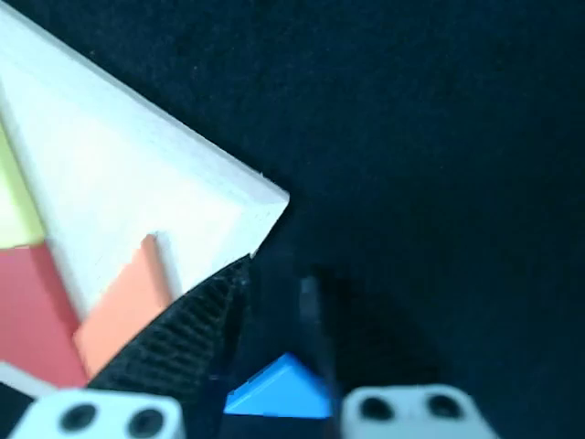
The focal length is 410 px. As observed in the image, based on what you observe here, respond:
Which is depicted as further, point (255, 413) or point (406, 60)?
point (255, 413)

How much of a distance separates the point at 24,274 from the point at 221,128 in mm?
89

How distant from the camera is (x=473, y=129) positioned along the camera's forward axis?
136mm

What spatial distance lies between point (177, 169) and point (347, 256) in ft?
0.218

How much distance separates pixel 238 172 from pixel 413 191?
2.37 inches

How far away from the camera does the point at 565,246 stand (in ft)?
0.490

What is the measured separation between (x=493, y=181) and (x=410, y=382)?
0.286 feet

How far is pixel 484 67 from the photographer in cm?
13.0

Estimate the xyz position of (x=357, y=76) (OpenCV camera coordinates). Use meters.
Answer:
(0.022, -0.043, 0.130)

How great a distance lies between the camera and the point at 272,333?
0.159 metres

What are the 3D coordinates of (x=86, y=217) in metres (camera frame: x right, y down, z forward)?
(-0.069, 0.001, 0.143)

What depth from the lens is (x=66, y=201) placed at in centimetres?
14.1

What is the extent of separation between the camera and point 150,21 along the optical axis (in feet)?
0.408

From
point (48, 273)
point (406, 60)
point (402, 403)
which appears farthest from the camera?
point (48, 273)

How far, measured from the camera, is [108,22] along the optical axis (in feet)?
0.407

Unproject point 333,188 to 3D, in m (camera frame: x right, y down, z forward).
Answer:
(0.016, -0.008, 0.141)

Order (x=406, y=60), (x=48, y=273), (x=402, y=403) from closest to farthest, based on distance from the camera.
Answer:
1. (x=402, y=403)
2. (x=406, y=60)
3. (x=48, y=273)

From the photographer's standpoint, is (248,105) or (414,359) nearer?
(414,359)

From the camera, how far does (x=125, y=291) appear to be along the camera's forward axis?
5.86 inches

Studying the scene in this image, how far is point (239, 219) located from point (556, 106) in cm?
11.0

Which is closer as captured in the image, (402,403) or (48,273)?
(402,403)

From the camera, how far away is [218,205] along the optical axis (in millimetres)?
141

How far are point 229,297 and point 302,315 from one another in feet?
0.172
